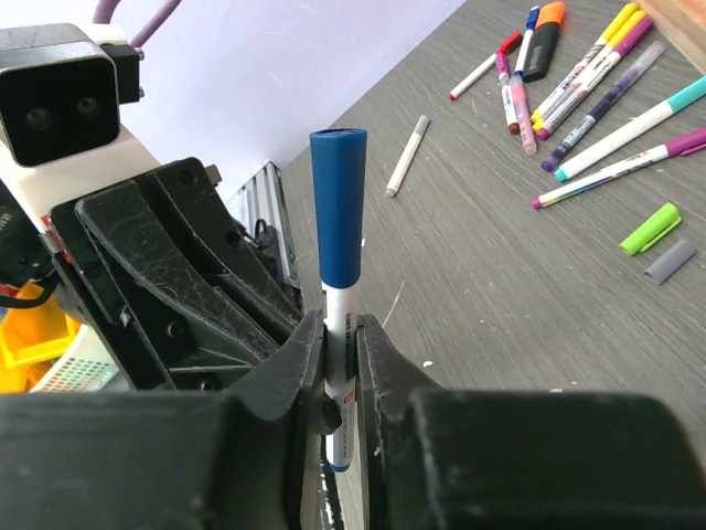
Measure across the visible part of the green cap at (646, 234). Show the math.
Actual size ≈ 4.2 cm
Edge pixels: (626, 252), (677, 209)
Size in the image = √((677 − 626)² + (252 − 209)²) = 67 px
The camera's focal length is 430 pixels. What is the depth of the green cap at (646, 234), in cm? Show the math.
Distance from the camera = focal length × actual size ÷ size in the image = 430 × 4.2 ÷ 67 = 27.0 cm
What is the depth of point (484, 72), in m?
0.526
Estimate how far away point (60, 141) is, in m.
0.165
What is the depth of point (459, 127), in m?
0.504
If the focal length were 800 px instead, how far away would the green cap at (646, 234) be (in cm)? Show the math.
Distance from the camera = focal length × actual size ÷ size in the image = 800 × 4.2 ÷ 67 = 50.1 cm
